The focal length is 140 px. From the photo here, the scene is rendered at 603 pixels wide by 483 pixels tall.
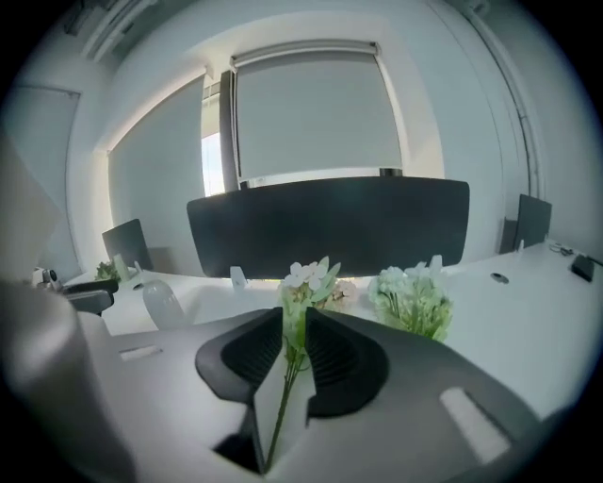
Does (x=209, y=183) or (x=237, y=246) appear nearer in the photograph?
(x=237, y=246)

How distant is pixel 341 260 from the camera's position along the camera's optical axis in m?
0.318

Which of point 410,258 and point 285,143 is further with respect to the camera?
point 285,143

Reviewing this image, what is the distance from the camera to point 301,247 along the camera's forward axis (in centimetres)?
32.2

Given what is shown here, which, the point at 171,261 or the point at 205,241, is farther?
the point at 171,261

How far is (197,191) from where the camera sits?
0.528 meters

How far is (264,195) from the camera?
0.980 feet

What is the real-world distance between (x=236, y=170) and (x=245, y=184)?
0.230ft

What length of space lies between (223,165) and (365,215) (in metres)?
0.645

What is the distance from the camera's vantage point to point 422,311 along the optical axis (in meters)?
0.128

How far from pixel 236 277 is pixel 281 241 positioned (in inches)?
6.85

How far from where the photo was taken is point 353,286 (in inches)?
8.26

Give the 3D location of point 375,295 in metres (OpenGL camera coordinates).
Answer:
(0.118, -0.086, -0.191)

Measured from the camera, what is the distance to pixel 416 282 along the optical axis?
162 millimetres

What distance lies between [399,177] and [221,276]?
1.702ft

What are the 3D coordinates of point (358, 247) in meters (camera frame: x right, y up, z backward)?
(0.137, -0.019, -0.304)

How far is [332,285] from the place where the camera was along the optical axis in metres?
0.206

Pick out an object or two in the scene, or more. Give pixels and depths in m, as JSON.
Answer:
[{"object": "sprig", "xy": [307, 282], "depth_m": 0.205}]
